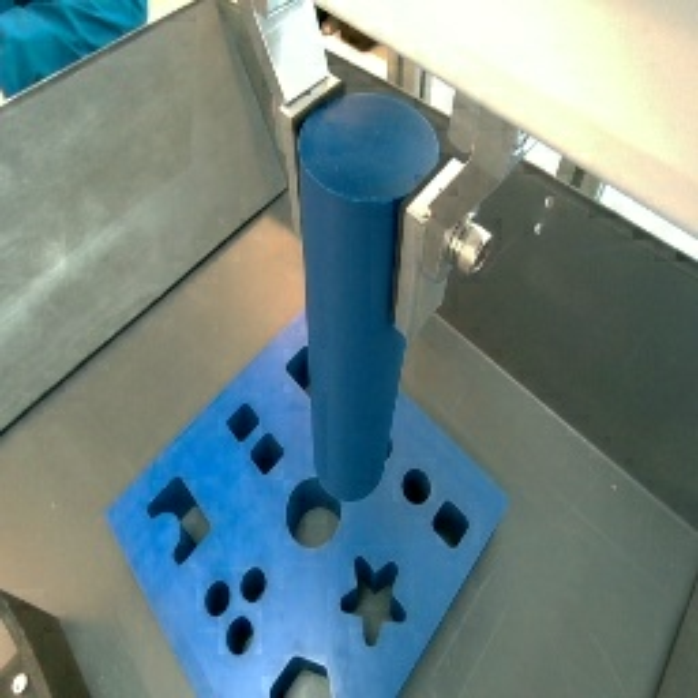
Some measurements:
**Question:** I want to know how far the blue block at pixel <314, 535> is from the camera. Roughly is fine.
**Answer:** 14 inches.

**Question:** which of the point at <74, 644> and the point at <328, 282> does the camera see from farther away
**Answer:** The point at <74, 644>.

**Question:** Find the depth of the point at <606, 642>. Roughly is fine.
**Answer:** 13 inches.

